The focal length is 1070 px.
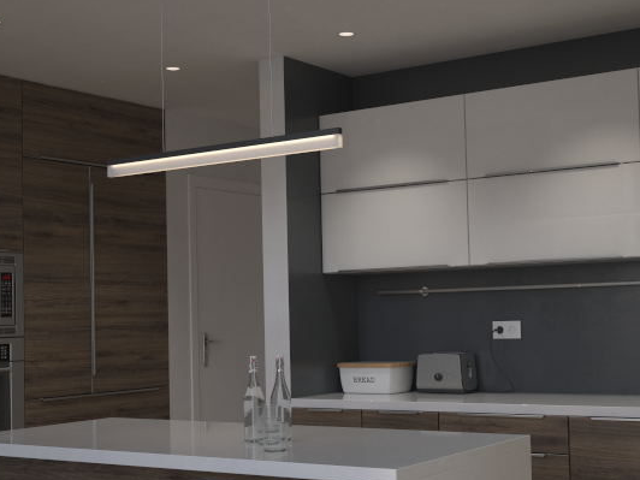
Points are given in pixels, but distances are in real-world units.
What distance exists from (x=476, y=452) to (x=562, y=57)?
8.44 ft

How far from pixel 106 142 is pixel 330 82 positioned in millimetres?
1390

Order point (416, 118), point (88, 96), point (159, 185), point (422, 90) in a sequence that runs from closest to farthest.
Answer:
point (416, 118) → point (422, 90) → point (88, 96) → point (159, 185)

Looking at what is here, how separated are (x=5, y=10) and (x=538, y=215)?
2391 millimetres

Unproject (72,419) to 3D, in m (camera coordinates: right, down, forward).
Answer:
(-1.31, 0.95, 5.73)

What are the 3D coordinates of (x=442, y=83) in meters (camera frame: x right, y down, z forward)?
(0.61, -0.79, 5.36)

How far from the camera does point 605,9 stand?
447 cm

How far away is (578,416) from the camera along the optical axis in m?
4.23

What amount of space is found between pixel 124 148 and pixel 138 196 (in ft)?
0.95

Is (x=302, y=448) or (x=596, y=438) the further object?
(x=596, y=438)

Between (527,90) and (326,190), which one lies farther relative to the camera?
(326,190)

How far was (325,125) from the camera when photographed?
17.6 feet

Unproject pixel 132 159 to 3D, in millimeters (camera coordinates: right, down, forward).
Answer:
(-652, -281, 3770)

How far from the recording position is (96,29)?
184 inches

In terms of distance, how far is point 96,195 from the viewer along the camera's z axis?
597 centimetres

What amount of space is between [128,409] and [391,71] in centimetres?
239

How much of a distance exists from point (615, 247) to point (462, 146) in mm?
875

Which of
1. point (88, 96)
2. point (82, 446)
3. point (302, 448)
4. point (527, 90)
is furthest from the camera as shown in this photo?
point (88, 96)

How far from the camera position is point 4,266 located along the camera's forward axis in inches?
214

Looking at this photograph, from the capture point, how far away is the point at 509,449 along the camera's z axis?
3153mm

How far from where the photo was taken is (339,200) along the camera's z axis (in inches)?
209

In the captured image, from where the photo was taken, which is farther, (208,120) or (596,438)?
(208,120)

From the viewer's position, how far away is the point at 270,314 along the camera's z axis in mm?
5166
